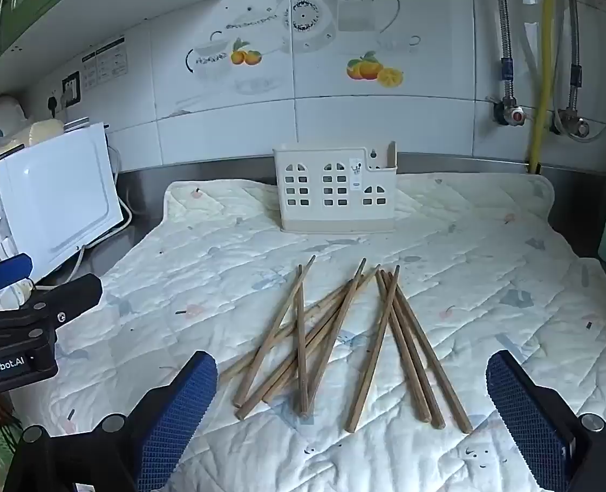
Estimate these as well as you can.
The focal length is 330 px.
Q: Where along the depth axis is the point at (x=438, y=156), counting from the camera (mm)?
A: 554 millimeters.
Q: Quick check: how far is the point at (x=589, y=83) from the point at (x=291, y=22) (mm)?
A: 579 millimeters.
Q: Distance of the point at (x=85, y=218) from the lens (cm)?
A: 60.1 centimeters.
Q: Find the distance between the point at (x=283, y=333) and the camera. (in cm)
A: 33.2 centimeters.
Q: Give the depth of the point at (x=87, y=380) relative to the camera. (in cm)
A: 28.2 centimeters.
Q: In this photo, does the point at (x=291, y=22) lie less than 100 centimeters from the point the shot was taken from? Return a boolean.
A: True
